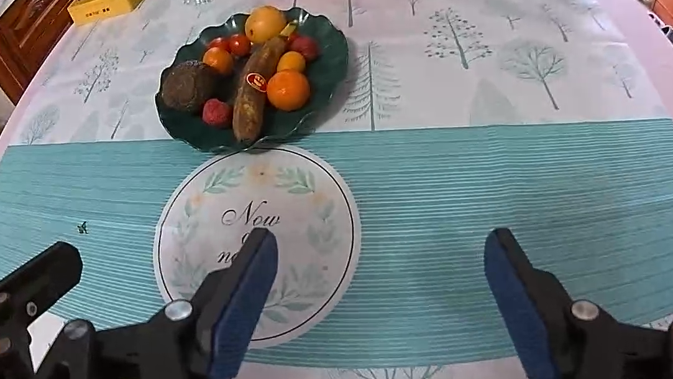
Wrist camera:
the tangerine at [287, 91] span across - 47 millimetres
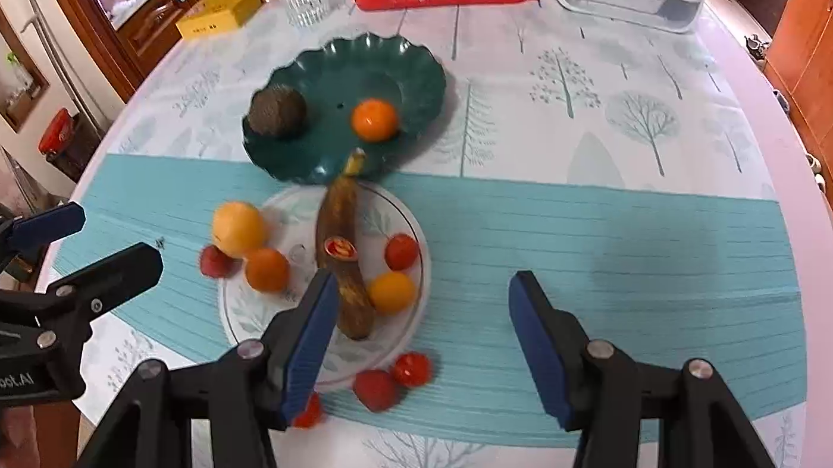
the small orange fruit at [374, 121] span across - 47 millimetres
